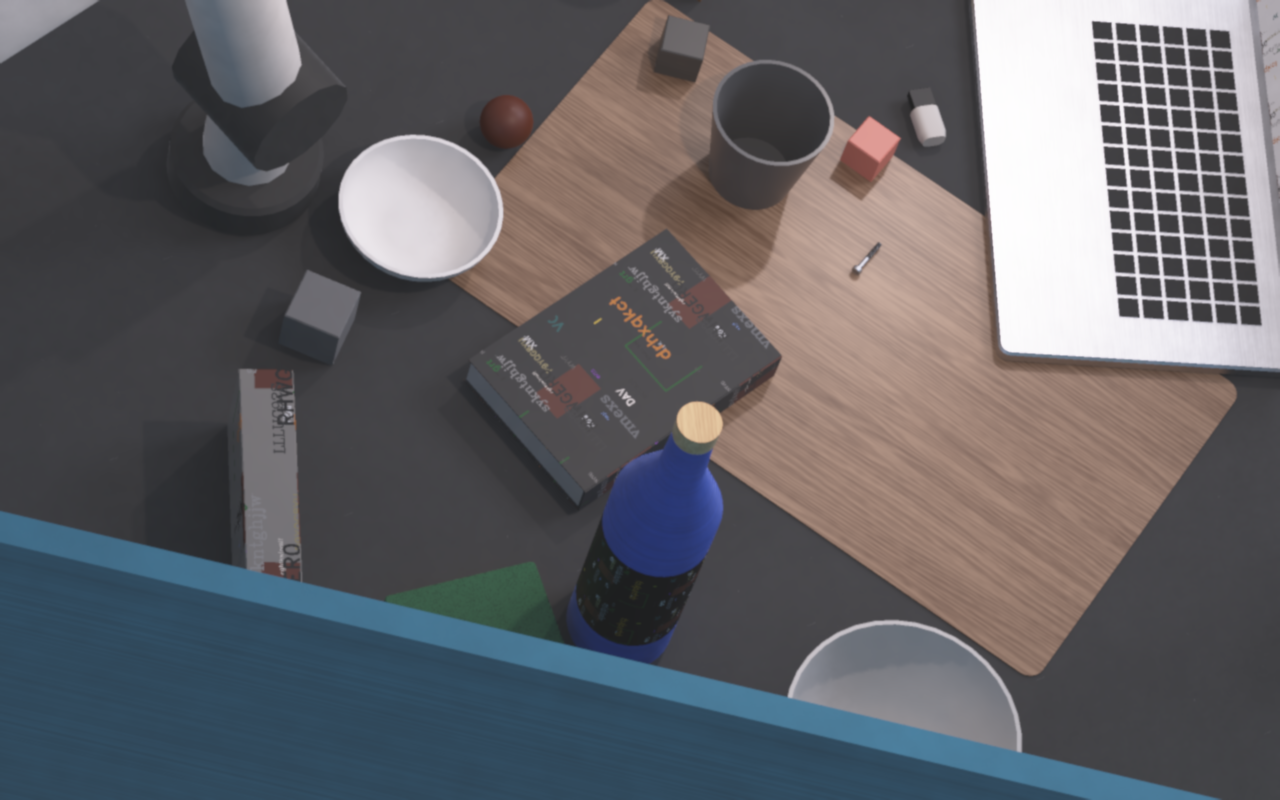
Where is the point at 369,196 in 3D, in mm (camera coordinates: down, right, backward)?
(-149, -198, -3229)

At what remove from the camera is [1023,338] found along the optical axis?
3266 millimetres

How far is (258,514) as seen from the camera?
3.01 metres

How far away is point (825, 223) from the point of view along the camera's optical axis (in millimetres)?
3297

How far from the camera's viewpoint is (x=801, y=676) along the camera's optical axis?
3043 millimetres

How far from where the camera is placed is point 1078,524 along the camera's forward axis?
10.540ft

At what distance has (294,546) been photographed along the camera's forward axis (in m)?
3.00

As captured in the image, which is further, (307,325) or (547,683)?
(307,325)

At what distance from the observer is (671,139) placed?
330.8 cm

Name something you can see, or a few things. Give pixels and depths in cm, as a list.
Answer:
- bowl (420, 208): 323.6 cm
- bottle (650, 544): 292.8 cm

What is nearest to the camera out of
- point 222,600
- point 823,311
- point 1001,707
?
point 222,600

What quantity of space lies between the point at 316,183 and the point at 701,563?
1.459 feet

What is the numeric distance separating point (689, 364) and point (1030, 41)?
1.386 feet

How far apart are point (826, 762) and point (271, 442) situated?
55.5cm

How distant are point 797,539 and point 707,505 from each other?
0.26 metres

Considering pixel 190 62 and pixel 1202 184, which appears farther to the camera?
pixel 1202 184

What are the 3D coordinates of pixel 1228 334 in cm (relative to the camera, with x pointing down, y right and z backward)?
(-4.9, 44.1, -330.0)

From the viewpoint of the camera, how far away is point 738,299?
10.670 ft
